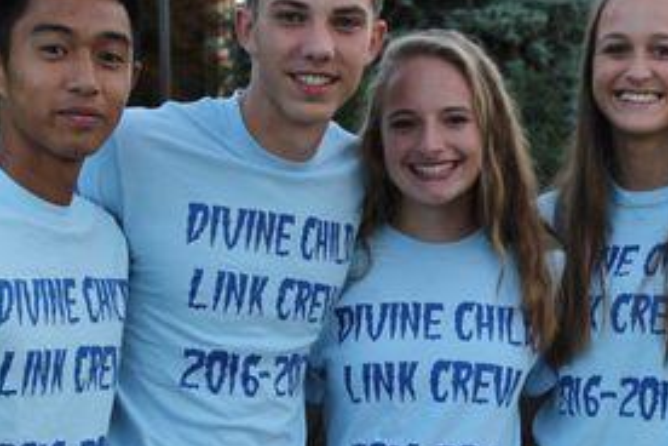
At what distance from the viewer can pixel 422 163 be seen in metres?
3.12

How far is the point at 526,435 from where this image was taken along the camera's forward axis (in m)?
3.34

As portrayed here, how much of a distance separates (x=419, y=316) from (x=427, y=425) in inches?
8.2

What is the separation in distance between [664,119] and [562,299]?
389 mm

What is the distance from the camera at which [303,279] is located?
3012 mm

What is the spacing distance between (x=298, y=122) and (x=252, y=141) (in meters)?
0.11

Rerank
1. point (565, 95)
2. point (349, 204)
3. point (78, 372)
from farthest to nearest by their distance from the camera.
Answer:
1. point (565, 95)
2. point (349, 204)
3. point (78, 372)

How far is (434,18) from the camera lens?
2620cm

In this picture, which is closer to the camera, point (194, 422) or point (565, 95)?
point (194, 422)

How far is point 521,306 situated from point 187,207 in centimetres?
66

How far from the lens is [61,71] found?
2734mm

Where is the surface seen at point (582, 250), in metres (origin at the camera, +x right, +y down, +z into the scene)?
(0.47, 0.05, 3.12)

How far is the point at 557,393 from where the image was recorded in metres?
3.12

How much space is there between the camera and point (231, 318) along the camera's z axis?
9.64 ft

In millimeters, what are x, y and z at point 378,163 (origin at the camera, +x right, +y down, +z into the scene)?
(88, -117, 3223)

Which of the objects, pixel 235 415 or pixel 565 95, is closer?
pixel 235 415

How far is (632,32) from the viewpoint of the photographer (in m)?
3.11

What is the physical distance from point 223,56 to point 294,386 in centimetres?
3152

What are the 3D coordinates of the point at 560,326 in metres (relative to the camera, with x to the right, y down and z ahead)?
(0.43, 0.19, 3.08)

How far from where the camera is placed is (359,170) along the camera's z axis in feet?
10.6

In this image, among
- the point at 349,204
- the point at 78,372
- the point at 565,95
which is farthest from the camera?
the point at 565,95

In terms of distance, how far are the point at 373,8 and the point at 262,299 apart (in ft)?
2.11
